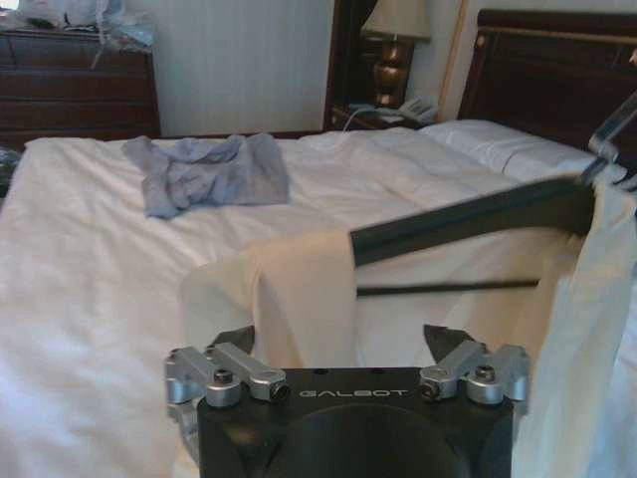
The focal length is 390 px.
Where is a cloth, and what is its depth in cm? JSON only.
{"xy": [240, 169], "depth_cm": 113.5}
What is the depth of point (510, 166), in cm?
161.2
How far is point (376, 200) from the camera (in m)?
1.195
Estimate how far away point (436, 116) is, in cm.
241.5
